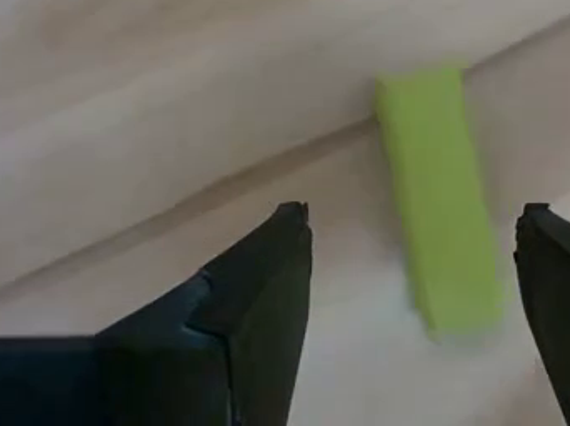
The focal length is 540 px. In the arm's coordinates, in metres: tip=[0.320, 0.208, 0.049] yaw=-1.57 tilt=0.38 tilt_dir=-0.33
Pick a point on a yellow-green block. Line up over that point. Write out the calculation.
Yellow-green block: pixel (455, 275)
Going straight down, the gripper lands at: (376, 197)
Offset right in the picture ≈ 0.020 m
Offset up in the picture ≈ -0.021 m
Picture right, in the arm's axes = (cos(yaw), sin(yaw)) = (cos(-1.57), sin(-1.57)) = (0.001, -1.000)
Picture up, in the arm's axes = (-sin(yaw), cos(yaw)) = (1.000, 0.001)
Move = offset right × picture right + offset up × picture up = 0.020 × (0.001, -1.000) + (-0.021) × (1.000, 0.001) = (-0.021, -0.020) m
New position = tip + move = (0.320, 0.208) + (-0.021, -0.020) = (0.299, 0.188) m
Distance to move = √((-0.021)² + (-0.020)²) = 0.029 m
Lined up already (within 0.02 m)? 0.029 ≥ 0.02, so no
